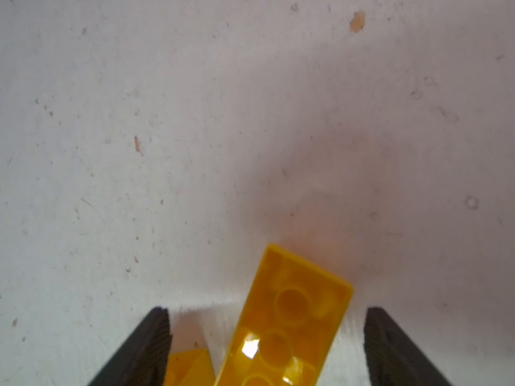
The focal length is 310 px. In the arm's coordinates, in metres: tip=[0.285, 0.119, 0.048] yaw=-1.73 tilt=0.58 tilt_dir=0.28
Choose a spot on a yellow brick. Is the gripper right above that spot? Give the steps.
Yellow brick: at (278, 347)
Where the gripper would land: (272, 301)
Error right in the picture ≈ 0.002 m
Error up in the picture ≈ -0.015 m
Picture right, in the arm's axes = (cos(yaw), sin(yaw)) = (cos(-1.73), sin(-1.73)) = (-0.159, -0.987)
Picture up, in the arm's axes = (-sin(yaw), cos(yaw)) = (0.987, -0.159)
Move = error right · picture right + error up · picture up = 0.002 · (-0.159, -0.987) + (-0.015) · (0.987, -0.159) = (-0.015, 0.000) m
New position = tip + move = (0.285, 0.119) + (-0.015, 0.000) = (0.270, 0.119) m
Length of the move = √((-0.015)² + 0.000²) = 0.015 m
Lined up (within 0.02 m)? 0.015 < 0.02, so yes
